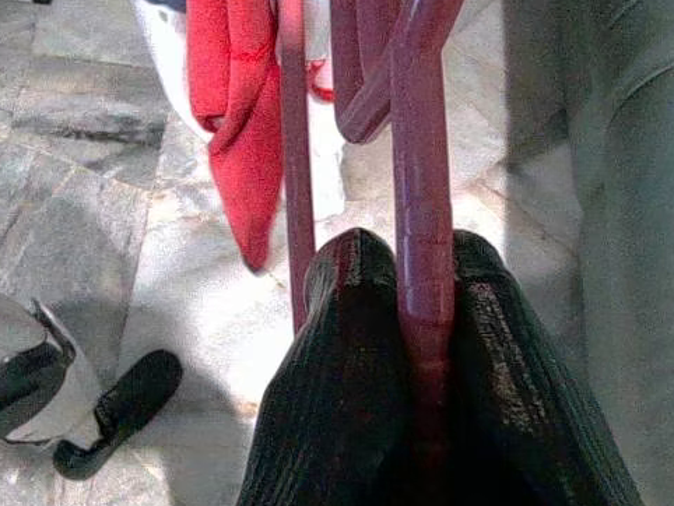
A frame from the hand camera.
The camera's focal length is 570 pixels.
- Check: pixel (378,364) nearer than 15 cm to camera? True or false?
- True.
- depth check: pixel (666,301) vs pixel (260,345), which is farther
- Pixel (260,345).
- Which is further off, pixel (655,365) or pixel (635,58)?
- Pixel (635,58).
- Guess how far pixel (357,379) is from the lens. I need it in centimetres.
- ~6.0 cm.
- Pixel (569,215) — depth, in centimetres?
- ~78.0 cm.
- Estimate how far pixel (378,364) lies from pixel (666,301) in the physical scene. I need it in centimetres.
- ~41.1 cm.
